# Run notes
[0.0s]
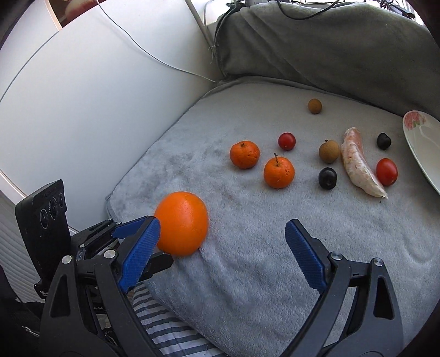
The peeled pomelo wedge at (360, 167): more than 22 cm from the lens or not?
nope

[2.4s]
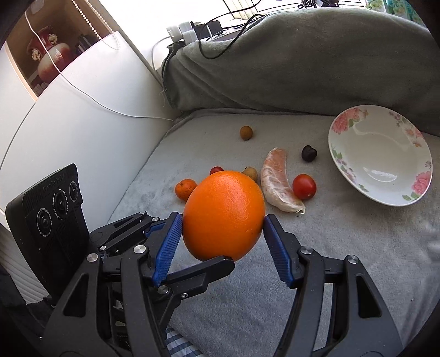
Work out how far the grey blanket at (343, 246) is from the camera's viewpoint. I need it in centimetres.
about 13.9 cm

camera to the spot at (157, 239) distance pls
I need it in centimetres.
about 8.5 cm

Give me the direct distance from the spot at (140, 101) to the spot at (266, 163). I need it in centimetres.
about 41.7 cm

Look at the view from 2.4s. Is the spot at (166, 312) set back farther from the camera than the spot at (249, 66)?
nope

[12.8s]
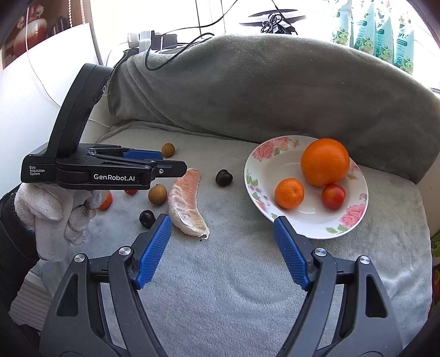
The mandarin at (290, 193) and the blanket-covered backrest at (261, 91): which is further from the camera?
the blanket-covered backrest

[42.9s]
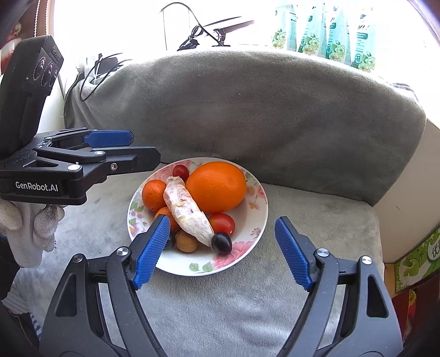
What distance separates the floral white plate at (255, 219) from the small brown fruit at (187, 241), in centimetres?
about 8.1 cm

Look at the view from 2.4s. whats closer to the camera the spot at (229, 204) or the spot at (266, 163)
the spot at (229, 204)

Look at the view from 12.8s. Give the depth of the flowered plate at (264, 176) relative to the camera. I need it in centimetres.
about 22.6 cm

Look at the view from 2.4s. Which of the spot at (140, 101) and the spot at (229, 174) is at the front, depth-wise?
the spot at (229, 174)

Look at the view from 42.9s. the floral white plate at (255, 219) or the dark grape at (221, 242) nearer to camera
the dark grape

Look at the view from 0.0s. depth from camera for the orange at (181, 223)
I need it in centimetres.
about 15.6 cm

